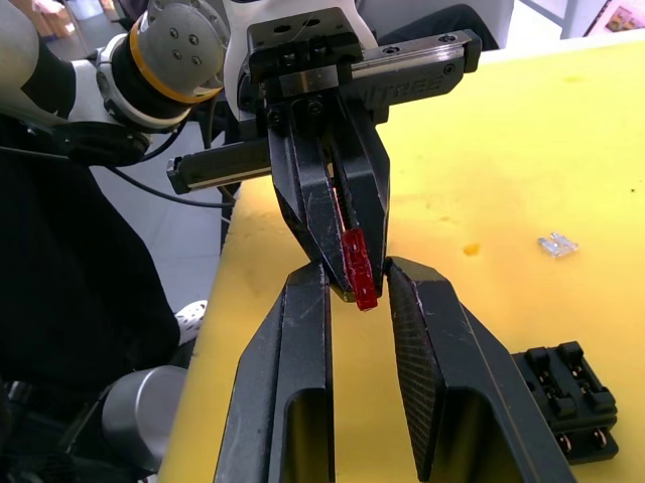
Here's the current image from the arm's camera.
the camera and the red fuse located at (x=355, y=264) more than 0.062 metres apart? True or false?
true
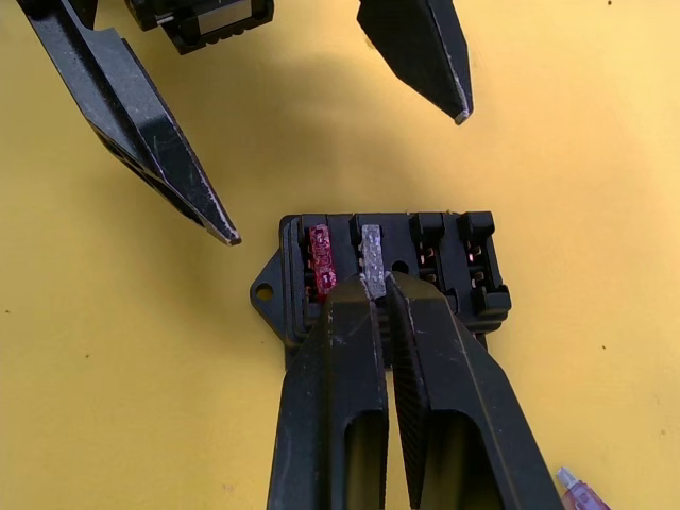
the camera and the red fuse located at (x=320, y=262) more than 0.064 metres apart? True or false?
true
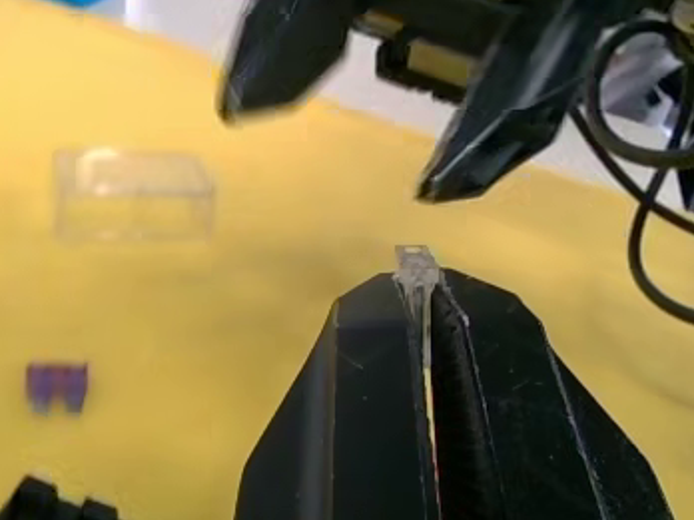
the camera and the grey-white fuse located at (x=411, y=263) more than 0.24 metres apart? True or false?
false
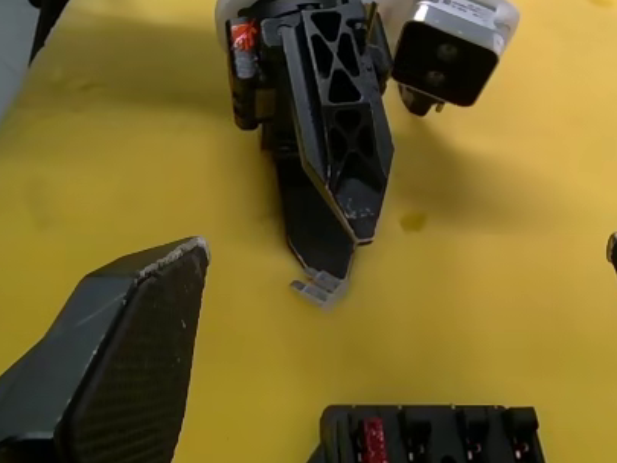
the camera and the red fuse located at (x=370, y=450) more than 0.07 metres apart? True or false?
true
